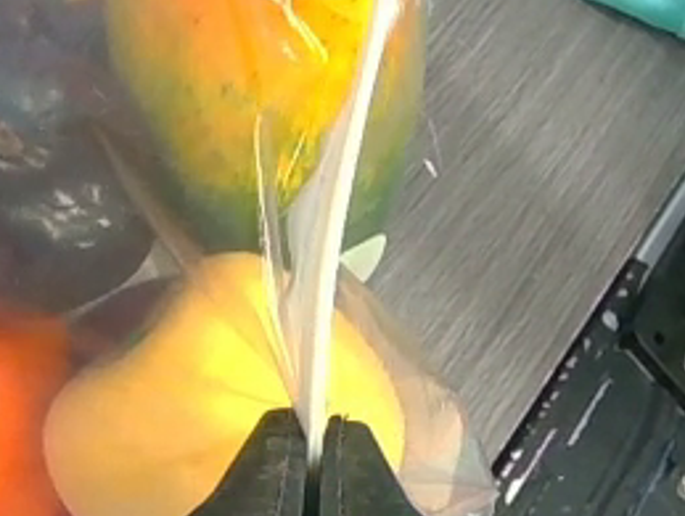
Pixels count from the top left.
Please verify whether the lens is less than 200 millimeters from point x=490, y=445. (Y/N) N.
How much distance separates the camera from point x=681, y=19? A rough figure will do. 518 millimeters.
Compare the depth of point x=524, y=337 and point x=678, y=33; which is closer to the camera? Point x=524, y=337.
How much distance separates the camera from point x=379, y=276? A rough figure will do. 405 millimeters.
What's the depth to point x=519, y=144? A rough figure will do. 461 millimeters.
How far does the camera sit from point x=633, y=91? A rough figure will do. 510 millimeters.
